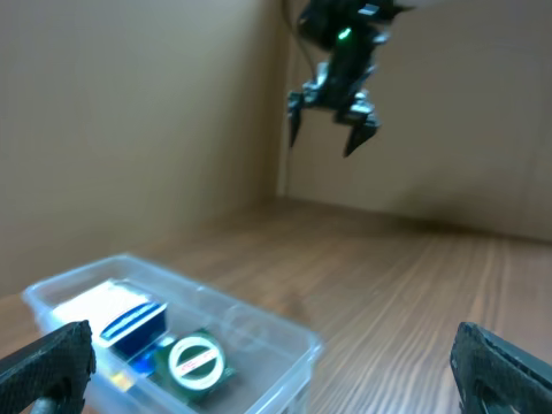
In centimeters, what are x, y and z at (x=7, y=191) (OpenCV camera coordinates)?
(-39.8, -2.3, 54.7)

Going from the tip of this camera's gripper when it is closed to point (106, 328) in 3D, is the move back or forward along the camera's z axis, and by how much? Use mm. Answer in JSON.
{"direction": "forward", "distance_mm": 278}

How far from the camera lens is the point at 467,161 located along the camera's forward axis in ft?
2.79

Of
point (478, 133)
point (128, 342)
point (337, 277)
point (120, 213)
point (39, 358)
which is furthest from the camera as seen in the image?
point (478, 133)

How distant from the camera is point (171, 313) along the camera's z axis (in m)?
0.45

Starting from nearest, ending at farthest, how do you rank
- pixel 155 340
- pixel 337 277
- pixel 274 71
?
1. pixel 155 340
2. pixel 337 277
3. pixel 274 71

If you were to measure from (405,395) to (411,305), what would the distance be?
188mm

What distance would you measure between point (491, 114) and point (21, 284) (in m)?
0.95

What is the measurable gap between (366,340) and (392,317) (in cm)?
7.2

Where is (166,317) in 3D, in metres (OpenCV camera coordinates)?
(-0.123, 0.124, 0.417)

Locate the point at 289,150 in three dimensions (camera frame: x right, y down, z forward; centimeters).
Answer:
(3.9, -16.8, 110.6)

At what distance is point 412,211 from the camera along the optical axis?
94.5 cm

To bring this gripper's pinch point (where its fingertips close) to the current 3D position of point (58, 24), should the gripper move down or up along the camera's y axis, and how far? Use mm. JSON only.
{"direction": "up", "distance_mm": 309}

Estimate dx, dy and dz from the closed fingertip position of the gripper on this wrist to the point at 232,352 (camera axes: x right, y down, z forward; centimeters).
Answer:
(-4.5, 12.3, 30.7)

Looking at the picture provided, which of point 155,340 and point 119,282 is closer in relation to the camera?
point 155,340

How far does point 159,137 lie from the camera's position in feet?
2.49

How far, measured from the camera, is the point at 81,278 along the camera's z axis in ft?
1.46

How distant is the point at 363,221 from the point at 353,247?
0.595 ft

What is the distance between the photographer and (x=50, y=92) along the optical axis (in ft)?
1.86

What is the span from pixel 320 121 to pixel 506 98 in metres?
0.44

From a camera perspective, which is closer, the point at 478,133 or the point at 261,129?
the point at 478,133

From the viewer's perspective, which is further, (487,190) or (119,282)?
(487,190)

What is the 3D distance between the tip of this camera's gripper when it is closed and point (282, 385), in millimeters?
209

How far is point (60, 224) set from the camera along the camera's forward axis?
624 millimetres

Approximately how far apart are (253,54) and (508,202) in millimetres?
699

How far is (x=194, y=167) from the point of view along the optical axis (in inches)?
33.80

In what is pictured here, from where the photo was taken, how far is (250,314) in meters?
0.37
